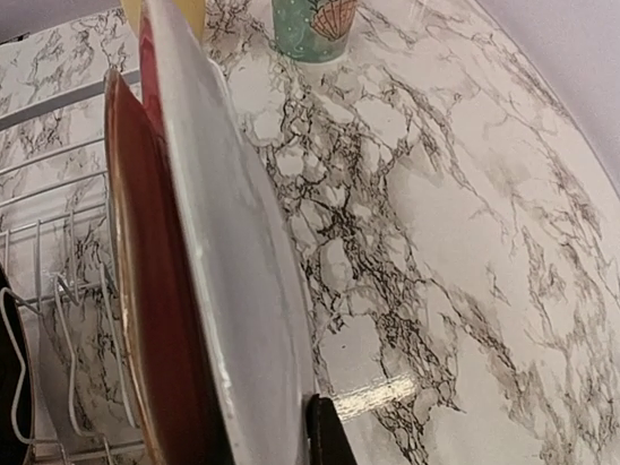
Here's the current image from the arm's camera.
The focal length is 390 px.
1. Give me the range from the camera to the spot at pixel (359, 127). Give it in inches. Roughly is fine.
About 13in
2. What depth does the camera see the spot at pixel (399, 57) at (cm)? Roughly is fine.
About 38cm
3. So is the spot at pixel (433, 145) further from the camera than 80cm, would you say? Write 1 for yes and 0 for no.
0
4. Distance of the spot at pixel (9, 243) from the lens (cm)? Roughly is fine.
About 25cm
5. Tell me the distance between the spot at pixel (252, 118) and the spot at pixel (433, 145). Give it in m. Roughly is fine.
About 0.16m
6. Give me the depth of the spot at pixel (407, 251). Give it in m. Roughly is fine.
About 0.28m
